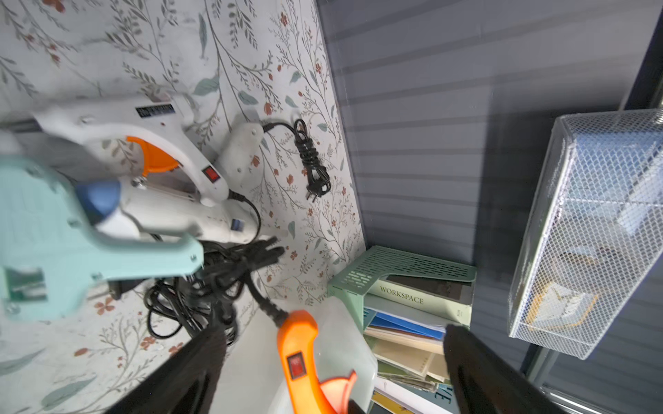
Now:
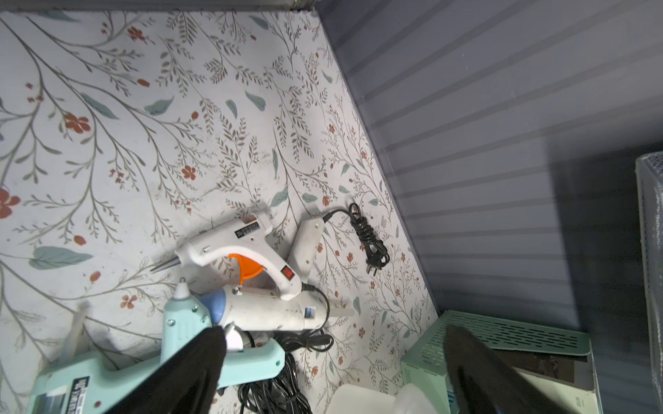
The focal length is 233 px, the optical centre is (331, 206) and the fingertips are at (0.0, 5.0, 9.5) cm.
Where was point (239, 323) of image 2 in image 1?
[141, 220]
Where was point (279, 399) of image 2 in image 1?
[201, 305]
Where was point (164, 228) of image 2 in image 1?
[7, 74]
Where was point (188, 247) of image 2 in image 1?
[55, 111]
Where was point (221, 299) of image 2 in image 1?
[113, 189]
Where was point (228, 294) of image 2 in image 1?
[124, 185]
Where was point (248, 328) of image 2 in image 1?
[154, 228]
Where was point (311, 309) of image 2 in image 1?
[239, 222]
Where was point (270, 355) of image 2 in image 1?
[182, 248]
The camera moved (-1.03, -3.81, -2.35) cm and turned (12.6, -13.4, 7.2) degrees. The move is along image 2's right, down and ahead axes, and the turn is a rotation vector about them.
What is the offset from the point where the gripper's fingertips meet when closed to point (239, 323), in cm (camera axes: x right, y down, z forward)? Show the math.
Match in image 1: (141, 220)
Lens distortion: small, but non-square pixels can throw off triangulation
Depth ≈ 23.9 cm
Right of the camera ≈ -9.4 cm
Down from the camera ≈ 11.2 cm
Offset = (right, down, depth) − fingertips = (-9.4, 11.2, 23.9) − (0.0, 5.0, 9.5) = (-9.4, 6.2, 14.4) cm
Between the fingers? no
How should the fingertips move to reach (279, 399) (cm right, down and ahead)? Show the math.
Match in image 1: (201, 305)
Lens distortion: small, but non-square pixels can throw off triangulation
Depth ≈ 27.5 cm
Right of the camera ≈ -6.1 cm
Down from the camera ≈ 21.4 cm
Offset = (right, down, depth) − fingertips = (-6.1, 21.4, 27.5) − (0.0, 5.0, 9.5) = (-6.1, 16.4, 18.0) cm
Between the fingers? no
